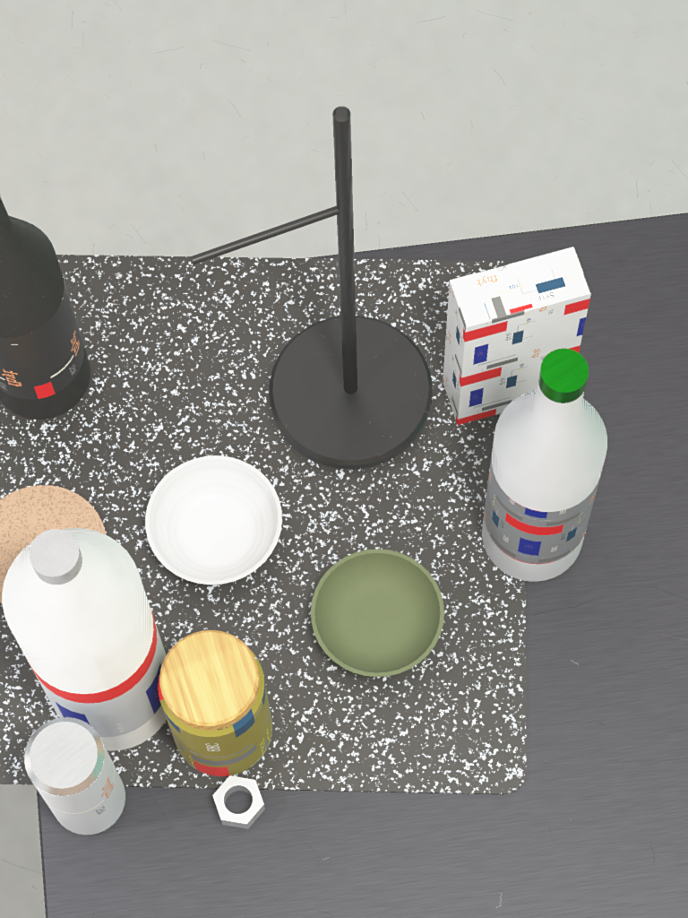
As far as I can tell, the bowl at pixel (x=377, y=612) is 1.58 metres from the camera.
The range from the camera to the bottle at pixel (x=88, y=633) is 1.32 metres.
As the crow flies, the surface at (x=305, y=190) to the bowl at pixel (x=377, y=612) is 1.16 metres.
The difference in camera distance, the surface at (x=18, y=790) minus the jar at pixel (x=216, y=703), is 0.96 metres.
